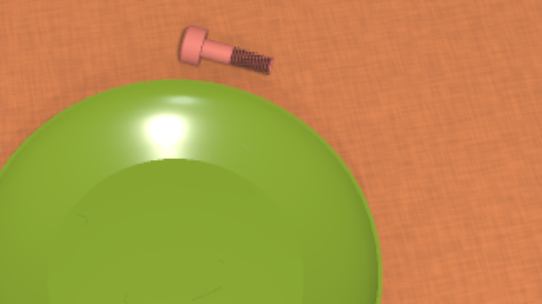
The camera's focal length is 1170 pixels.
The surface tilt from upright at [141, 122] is 61 degrees.
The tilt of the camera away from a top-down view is 26 degrees.
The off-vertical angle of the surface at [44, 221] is 65 degrees.
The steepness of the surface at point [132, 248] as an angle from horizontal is 0 degrees.
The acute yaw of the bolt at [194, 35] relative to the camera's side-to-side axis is 14 degrees.
